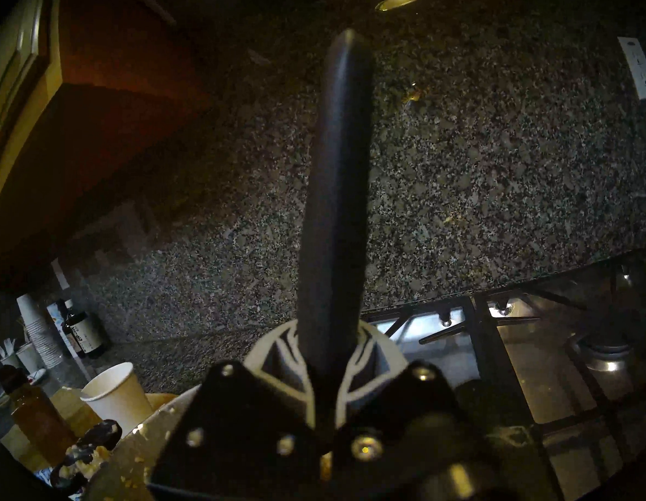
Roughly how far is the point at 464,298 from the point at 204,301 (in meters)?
0.548

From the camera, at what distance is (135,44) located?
12.05 inches

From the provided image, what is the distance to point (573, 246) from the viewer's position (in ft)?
1.218

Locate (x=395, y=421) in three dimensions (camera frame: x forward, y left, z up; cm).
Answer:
(6.0, -1.7, -4.1)

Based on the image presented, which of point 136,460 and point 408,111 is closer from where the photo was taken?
point 136,460

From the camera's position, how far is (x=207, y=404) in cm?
6.5

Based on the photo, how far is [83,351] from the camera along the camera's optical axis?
29.23 inches

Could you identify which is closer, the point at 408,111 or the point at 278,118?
the point at 408,111

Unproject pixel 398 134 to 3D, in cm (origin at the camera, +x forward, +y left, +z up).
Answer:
(39.6, -11.6, 17.9)

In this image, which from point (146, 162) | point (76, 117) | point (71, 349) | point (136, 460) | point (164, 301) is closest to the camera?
point (136, 460)

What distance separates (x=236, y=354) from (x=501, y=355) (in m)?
0.461

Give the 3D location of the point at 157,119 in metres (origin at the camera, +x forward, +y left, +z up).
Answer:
(0.418, 0.287, 0.226)

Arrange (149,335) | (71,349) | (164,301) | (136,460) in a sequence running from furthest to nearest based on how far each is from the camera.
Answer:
1. (71,349)
2. (149,335)
3. (164,301)
4. (136,460)

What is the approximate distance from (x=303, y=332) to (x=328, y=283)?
2.0cm

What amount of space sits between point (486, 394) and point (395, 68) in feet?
1.395

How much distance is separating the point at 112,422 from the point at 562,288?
0.516 metres

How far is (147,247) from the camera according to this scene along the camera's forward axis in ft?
2.014

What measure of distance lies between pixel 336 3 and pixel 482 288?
1.707ft

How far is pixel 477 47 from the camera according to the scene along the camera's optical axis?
32.4cm

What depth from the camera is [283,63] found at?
15.86 inches

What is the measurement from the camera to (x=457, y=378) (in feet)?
0.883

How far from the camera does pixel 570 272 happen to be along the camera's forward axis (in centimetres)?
32.6
